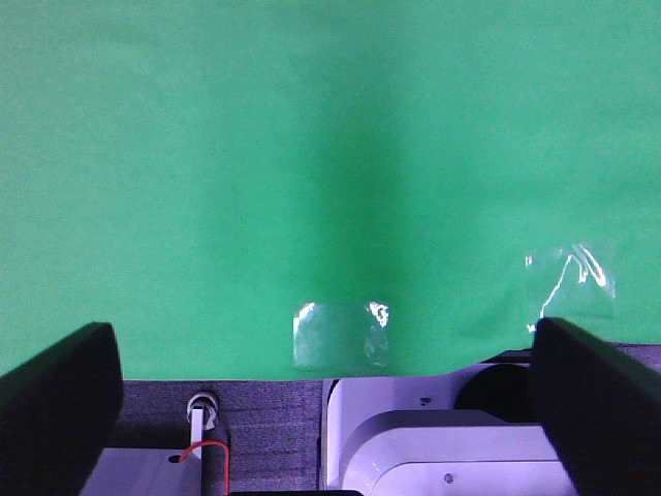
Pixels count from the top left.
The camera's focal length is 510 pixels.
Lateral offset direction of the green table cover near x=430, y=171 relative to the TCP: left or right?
Right.
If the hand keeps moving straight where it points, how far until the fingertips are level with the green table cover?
0.204 metres.
